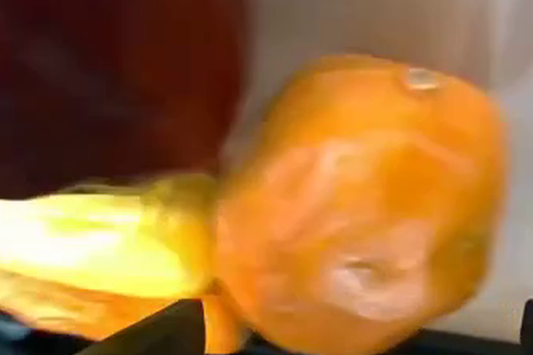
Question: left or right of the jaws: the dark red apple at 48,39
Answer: left

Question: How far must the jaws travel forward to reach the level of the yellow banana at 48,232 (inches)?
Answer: around 1.7 inches

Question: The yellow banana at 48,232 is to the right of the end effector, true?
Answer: no

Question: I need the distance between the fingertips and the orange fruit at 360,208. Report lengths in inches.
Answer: around 1.0 inches

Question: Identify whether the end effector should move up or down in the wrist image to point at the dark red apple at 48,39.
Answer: up

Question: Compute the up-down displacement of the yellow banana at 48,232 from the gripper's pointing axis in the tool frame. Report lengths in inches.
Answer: up 0.2 inches

